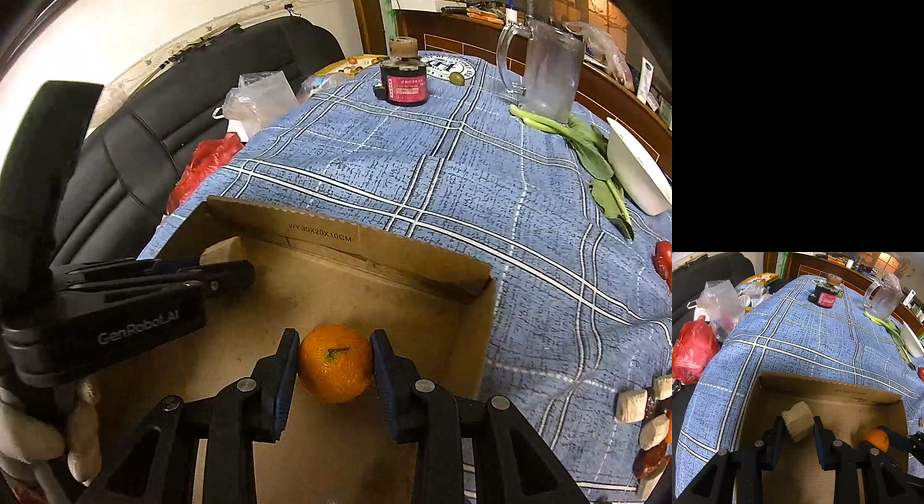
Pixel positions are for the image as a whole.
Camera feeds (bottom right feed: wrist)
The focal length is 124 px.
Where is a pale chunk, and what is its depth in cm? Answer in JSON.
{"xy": [798, 420], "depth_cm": 10.6}
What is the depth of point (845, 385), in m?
0.12
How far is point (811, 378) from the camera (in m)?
0.12
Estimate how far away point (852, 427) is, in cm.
14.3
